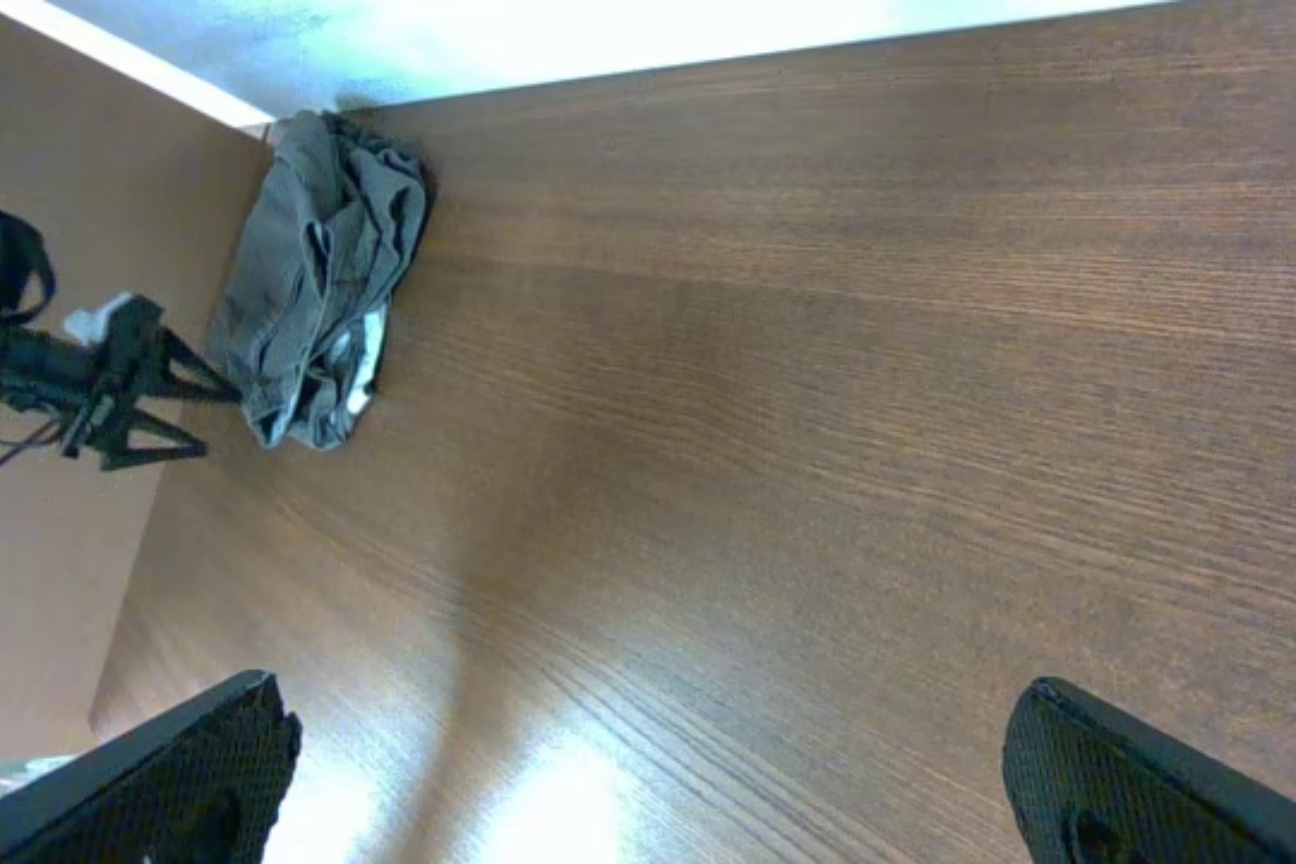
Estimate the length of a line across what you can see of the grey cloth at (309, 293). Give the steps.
Real span ≈ 31.5 cm
Edges: (262, 441), (362, 131)
Span in pixels = √((362 − 262)² + (441 − 131)²) = 326 px
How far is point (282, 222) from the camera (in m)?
0.773
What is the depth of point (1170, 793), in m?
0.067
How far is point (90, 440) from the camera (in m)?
0.581
